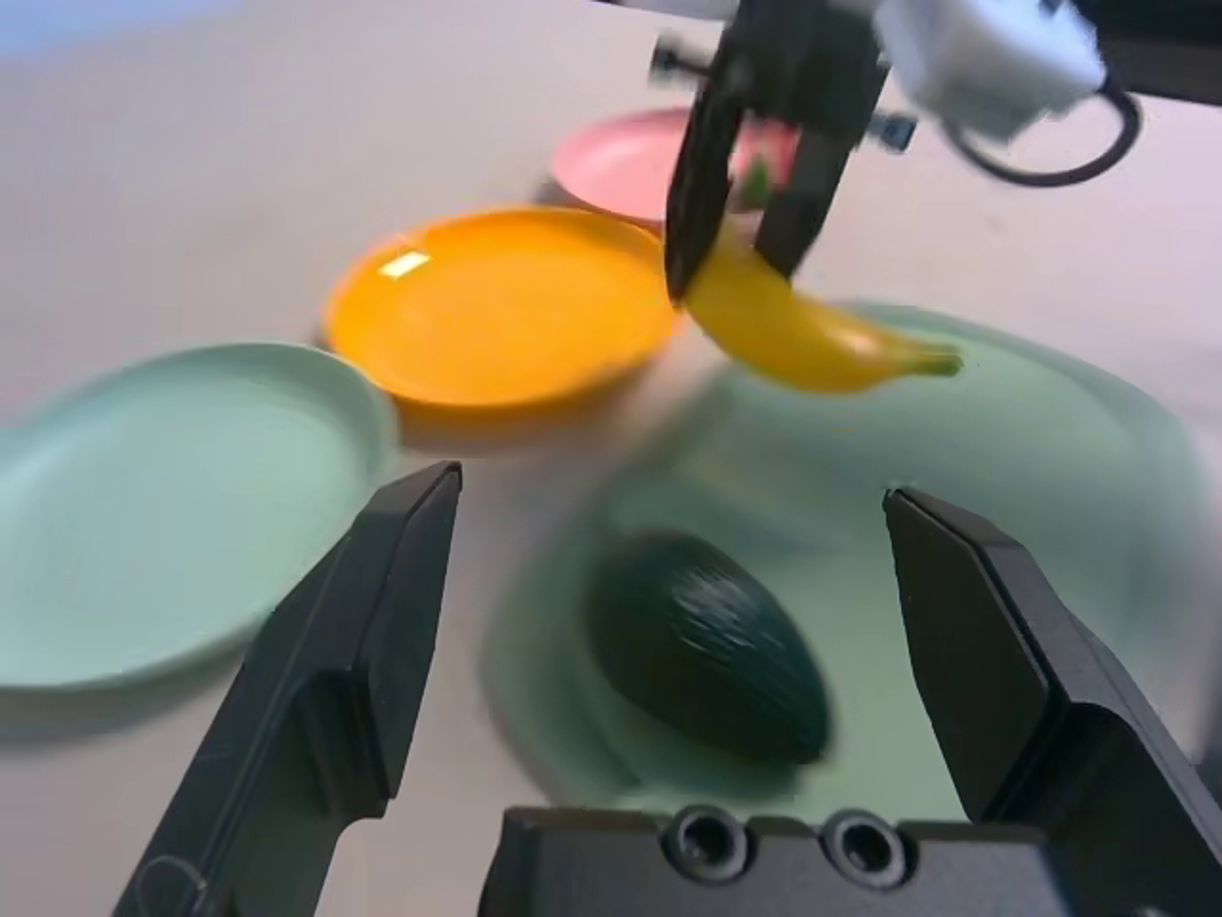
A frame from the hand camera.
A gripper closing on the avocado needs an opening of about 0.051 m.
